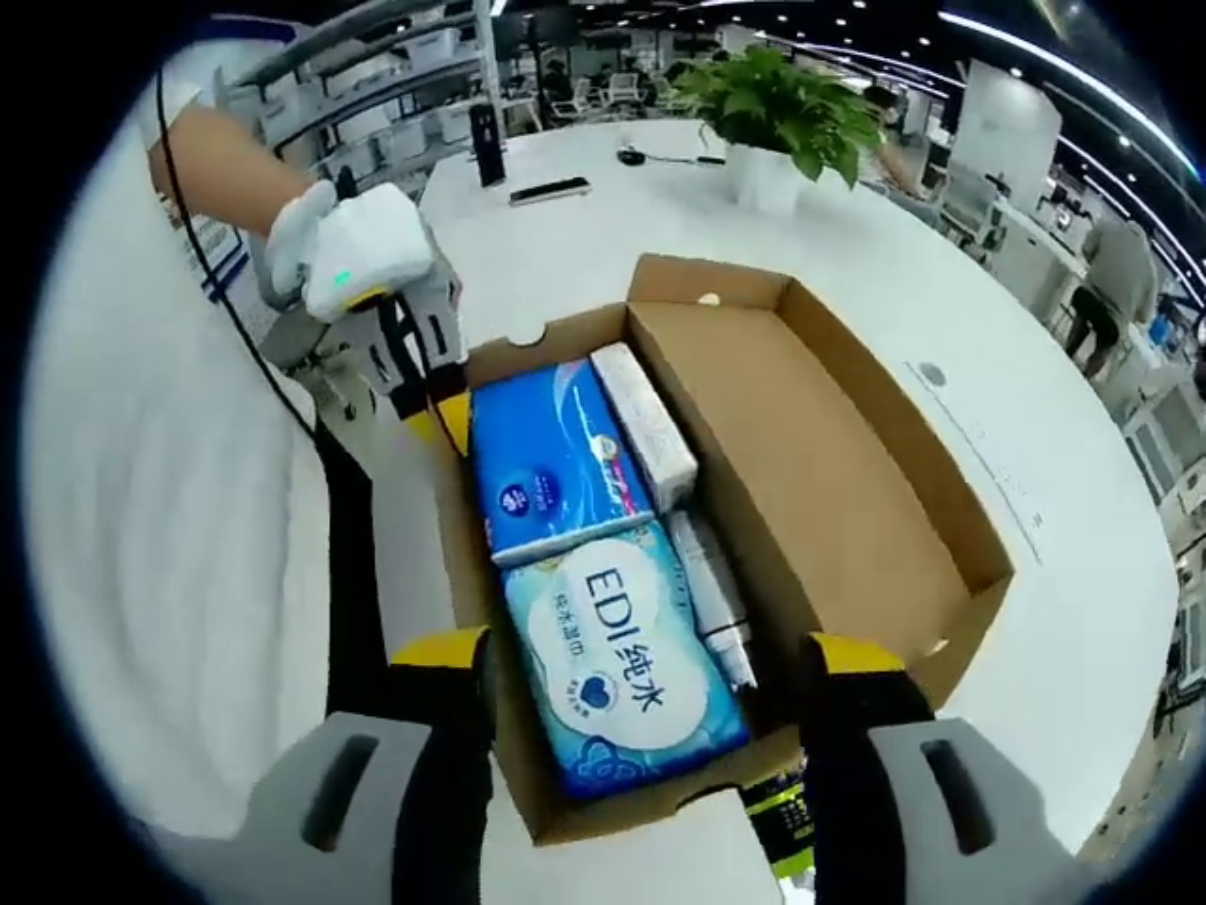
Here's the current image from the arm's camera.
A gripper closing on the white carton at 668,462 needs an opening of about 2.9 cm.
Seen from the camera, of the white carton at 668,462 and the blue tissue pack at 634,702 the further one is the white carton.
